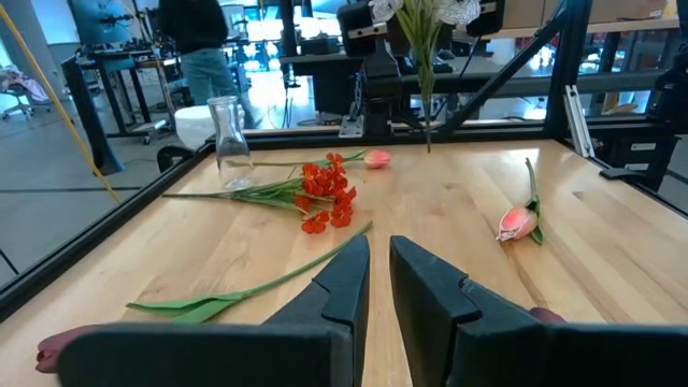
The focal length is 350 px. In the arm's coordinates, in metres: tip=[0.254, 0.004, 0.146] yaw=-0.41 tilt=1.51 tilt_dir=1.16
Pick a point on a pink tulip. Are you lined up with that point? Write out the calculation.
Pink tulip: at (519, 220)
Spot straight below the gripper: below the picture
Offset right in the picture ~ 0.173 m
Offset up in the picture ~ 0.250 m
Picture right, in the arm's axes = (cos(yaw), sin(yaw)) = (cos(-0.41), sin(-0.41)) = (0.917, -0.399)
Picture up, in the arm's axes = (-sin(yaw), cos(yaw)) = (0.399, 0.917)
Move = offset right * picture right + offset up * picture up = 0.173 * (0.917, -0.399) + 0.250 * (0.399, 0.917) = (0.258, 0.160) m
New position = tip + move = (0.254, 0.004) + (0.258, 0.160) = (0.512, 0.164) m
Length of the move = sqrt(0.258**2 + 0.160**2) = 0.304 m
Lined up (within 0.02 m)? 0.304 >= 0.02, so no
